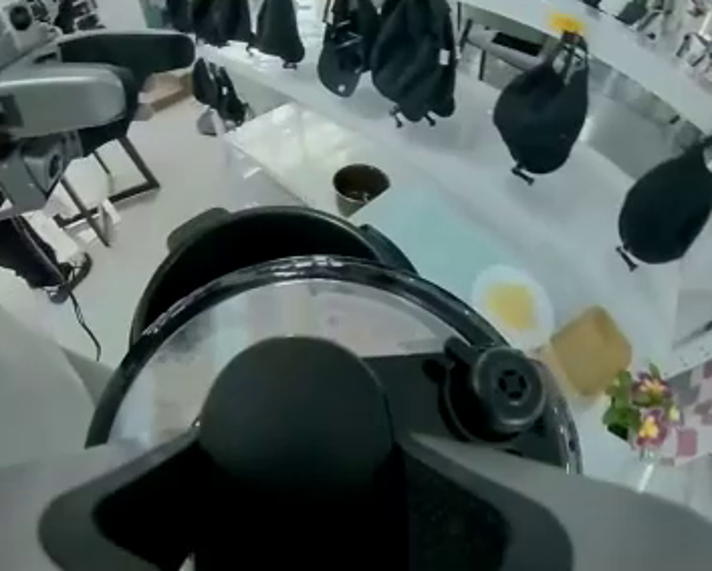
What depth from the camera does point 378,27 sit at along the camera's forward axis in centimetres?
57.4

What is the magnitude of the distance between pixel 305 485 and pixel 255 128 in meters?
1.76

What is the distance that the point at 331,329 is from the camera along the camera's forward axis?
145 millimetres

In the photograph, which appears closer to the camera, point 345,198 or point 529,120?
point 529,120

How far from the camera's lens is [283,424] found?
93 millimetres

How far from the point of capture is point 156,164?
1.60 m

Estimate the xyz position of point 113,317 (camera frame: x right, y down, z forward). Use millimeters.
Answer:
(-1041, 141, 1064)

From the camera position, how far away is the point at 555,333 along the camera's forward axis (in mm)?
463

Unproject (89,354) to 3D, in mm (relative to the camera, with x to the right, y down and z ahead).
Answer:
(-1100, 292, 963)

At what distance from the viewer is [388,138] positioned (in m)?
0.75

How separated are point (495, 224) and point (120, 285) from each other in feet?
4.84

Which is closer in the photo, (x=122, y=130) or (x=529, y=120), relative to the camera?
(x=122, y=130)

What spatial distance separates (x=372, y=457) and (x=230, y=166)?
1.86 meters

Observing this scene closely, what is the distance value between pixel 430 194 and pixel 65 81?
62.4cm

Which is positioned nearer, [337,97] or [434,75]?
[434,75]

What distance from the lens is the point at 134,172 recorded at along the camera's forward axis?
4.922ft

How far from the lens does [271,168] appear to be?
51.90 inches

